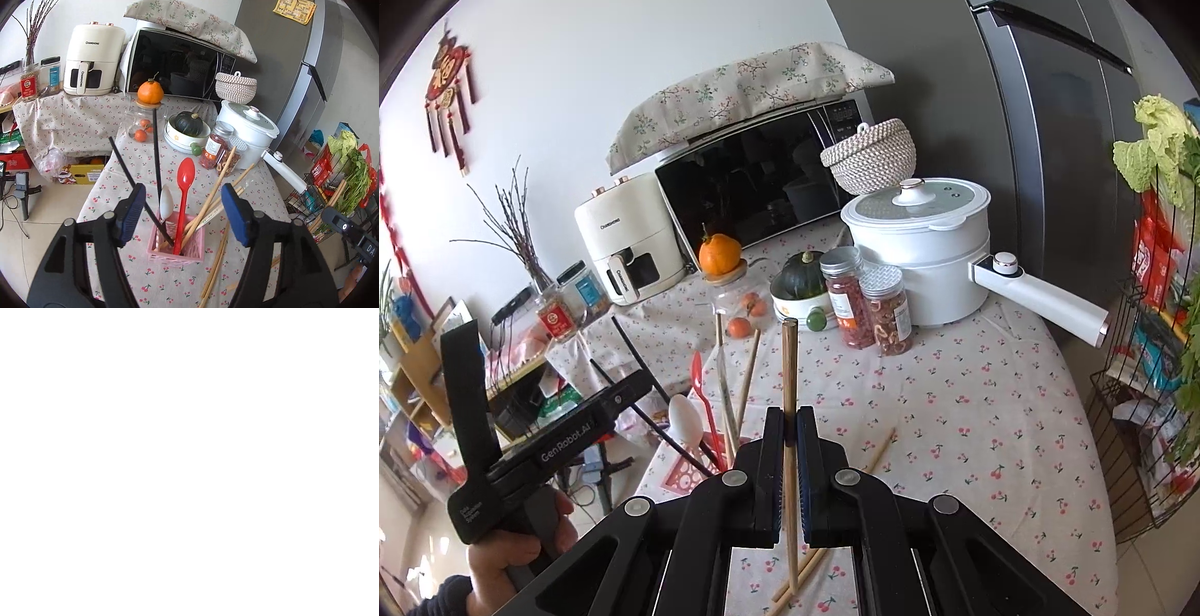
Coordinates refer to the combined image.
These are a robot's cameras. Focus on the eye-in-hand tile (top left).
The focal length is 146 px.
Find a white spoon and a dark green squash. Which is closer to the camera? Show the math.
White spoon: pixel (166, 201), depth ≈ 18.1 cm
Dark green squash: pixel (189, 128), depth ≈ 45.7 cm
Compare the depths: 18.1 < 45.7
Closer: white spoon
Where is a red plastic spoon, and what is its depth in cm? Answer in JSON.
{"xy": [183, 197], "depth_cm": 20.0}
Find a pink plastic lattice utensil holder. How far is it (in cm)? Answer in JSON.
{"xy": [193, 250], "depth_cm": 18.6}
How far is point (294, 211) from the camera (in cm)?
46.1
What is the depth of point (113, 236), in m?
0.060
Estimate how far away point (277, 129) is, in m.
0.436
